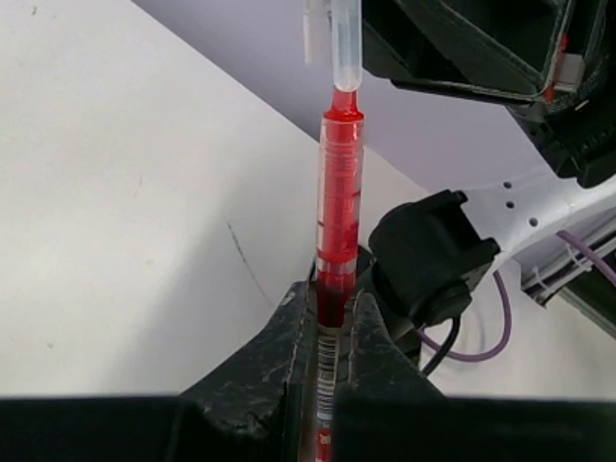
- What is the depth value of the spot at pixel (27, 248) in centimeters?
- 39.9 cm
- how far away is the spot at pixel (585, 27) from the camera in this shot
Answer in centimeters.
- 17.0 cm
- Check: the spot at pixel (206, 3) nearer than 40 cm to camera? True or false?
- false
